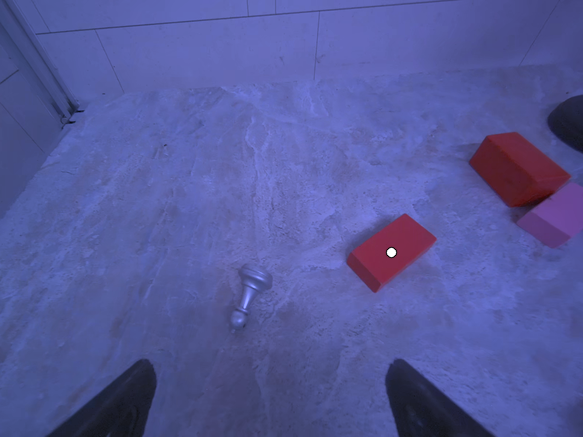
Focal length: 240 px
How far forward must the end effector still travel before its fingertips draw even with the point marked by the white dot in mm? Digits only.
83
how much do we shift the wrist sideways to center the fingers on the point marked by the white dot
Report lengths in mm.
84 to the right
